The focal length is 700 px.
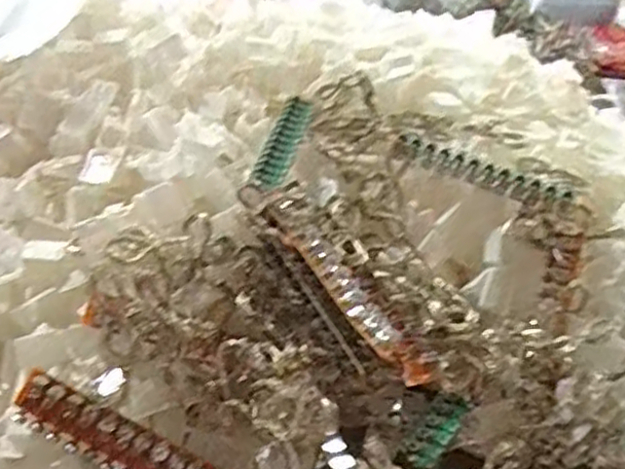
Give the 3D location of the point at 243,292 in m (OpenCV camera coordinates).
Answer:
(-0.040, 0.033, 0.402)

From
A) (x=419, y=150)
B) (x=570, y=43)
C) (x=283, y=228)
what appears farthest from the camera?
(x=570, y=43)

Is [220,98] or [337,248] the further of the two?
[220,98]

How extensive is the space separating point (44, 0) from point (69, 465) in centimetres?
37.2

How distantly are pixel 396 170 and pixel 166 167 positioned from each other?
5.92 inches

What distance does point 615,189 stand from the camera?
48.8 cm

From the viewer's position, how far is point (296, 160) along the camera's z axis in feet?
1.588

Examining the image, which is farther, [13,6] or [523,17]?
[523,17]

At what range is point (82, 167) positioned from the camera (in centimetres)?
44.6

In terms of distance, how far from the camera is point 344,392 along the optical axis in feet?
1.396

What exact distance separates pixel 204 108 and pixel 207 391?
0.228 meters

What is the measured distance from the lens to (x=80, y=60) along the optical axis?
497 mm

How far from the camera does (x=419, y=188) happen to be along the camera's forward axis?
1.527 ft

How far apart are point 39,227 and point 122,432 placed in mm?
151

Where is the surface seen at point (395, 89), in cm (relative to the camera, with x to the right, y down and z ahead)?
(6.5, -11.4, 55.3)

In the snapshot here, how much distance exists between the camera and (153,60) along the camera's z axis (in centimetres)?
51.9

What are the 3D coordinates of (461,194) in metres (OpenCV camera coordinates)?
(0.098, -0.026, 0.462)

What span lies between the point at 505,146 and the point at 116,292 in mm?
291

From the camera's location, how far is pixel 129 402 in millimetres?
362

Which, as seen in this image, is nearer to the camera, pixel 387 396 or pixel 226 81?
pixel 387 396

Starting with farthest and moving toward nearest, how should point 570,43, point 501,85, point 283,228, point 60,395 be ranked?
point 570,43, point 501,85, point 283,228, point 60,395

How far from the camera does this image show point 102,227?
1.276 feet
